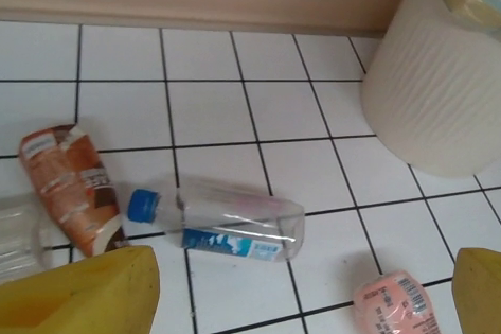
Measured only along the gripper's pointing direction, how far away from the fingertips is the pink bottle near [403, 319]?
Roughly 18 cm ahead of the tips.

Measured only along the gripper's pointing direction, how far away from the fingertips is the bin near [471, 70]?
Roughly 34 cm ahead of the tips.

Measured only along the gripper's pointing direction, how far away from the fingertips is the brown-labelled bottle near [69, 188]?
Roughly 22 cm ahead of the tips.

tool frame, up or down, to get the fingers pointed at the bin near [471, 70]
To aim directly at the bin near [471, 70], the end effector must shift, in its own frame, down.

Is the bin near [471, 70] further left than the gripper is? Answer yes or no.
no

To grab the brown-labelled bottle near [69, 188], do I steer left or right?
My answer: left.

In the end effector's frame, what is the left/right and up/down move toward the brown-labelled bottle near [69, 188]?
The alignment correction needed for the brown-labelled bottle near [69, 188] in the tool frame is 20 cm left and 14 cm down.

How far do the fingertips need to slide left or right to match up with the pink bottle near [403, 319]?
Roughly 9 cm right for the pink bottle near [403, 319].

